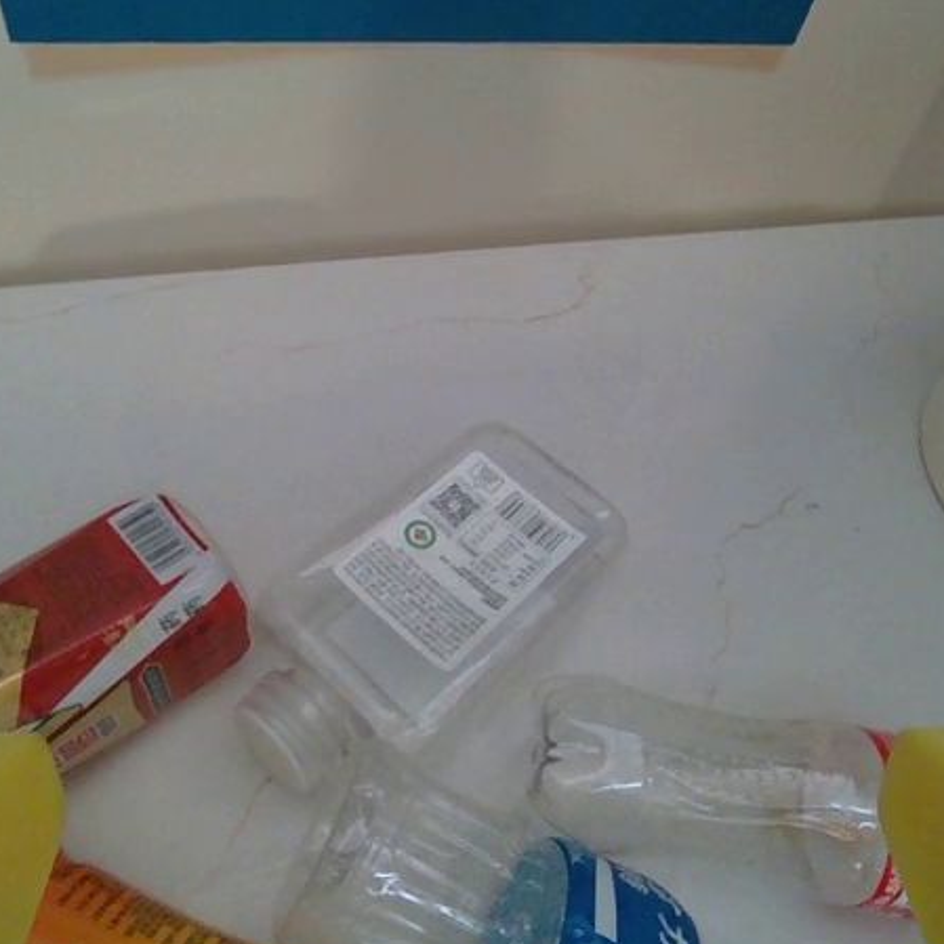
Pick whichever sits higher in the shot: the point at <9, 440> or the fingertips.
The point at <9, 440> is higher in the shot.
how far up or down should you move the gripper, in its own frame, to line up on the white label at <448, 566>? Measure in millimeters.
Move the gripper 100 millimeters down.
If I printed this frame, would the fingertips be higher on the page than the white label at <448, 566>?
No.
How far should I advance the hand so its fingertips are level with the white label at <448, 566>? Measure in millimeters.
Around 200 millimeters forward.
